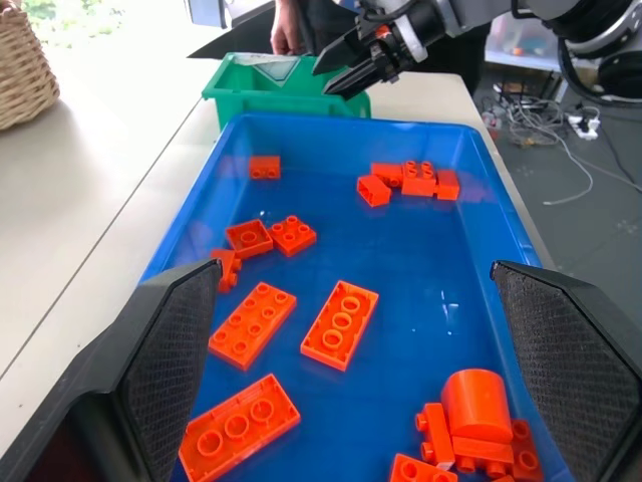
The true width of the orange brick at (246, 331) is 3.0 cm.
